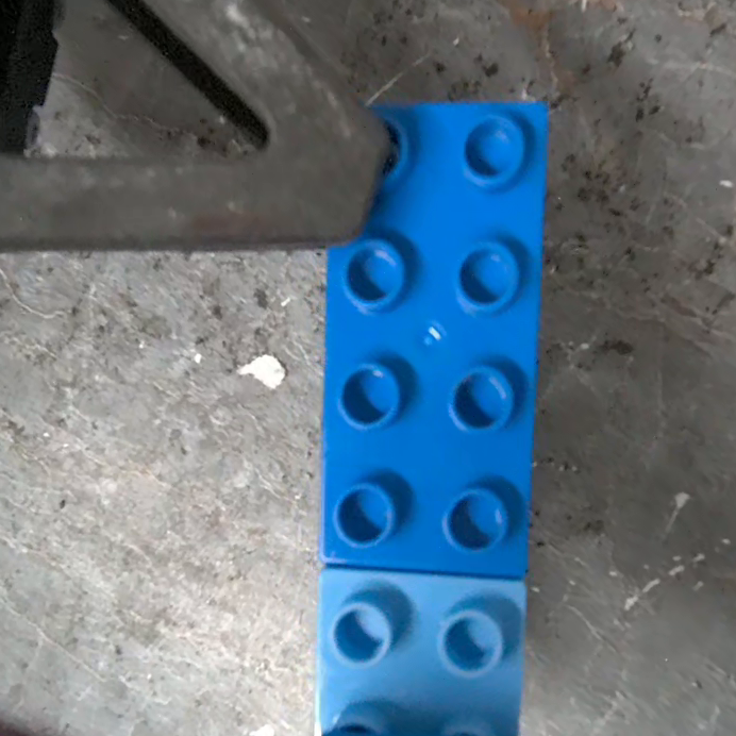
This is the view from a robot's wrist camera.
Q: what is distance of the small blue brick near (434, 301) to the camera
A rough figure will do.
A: 11 cm
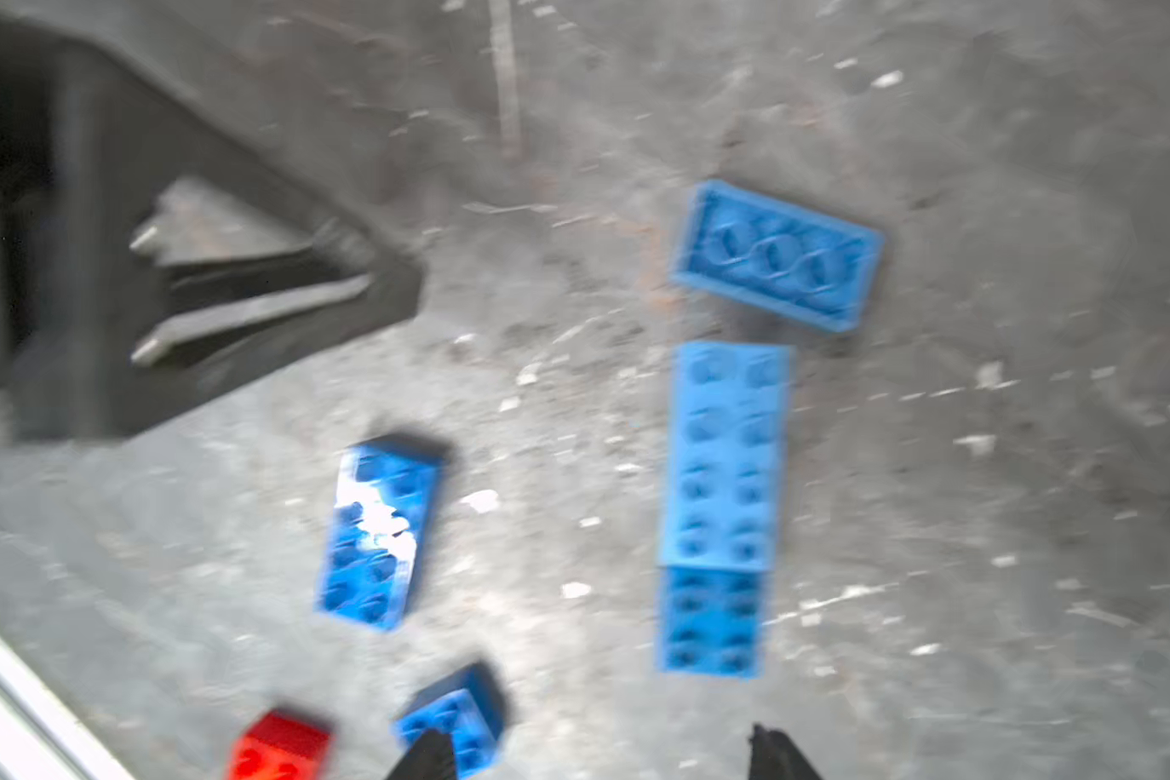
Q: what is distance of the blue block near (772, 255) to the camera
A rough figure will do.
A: 20 cm
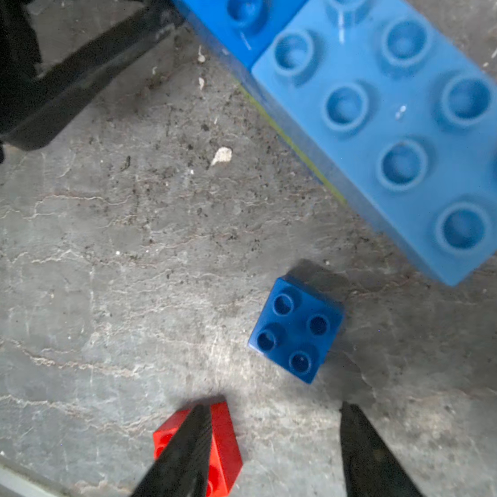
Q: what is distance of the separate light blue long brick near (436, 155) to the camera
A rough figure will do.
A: 6 cm
